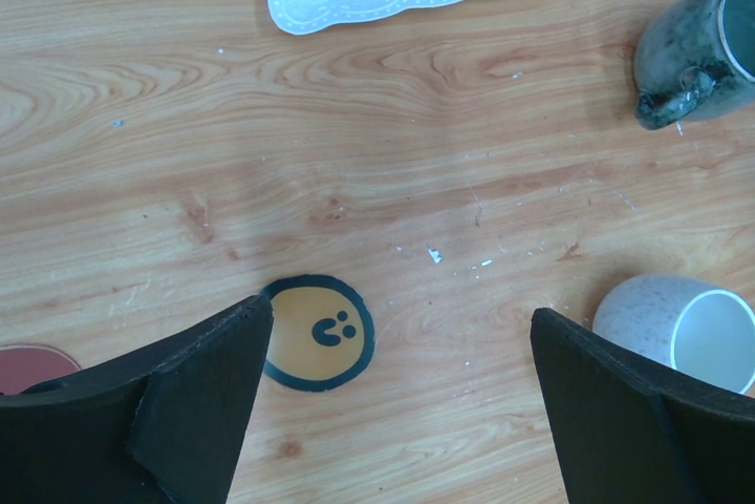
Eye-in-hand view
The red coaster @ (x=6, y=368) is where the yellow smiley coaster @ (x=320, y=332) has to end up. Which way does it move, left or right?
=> left
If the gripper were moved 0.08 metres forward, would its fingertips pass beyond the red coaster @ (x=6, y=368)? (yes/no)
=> yes
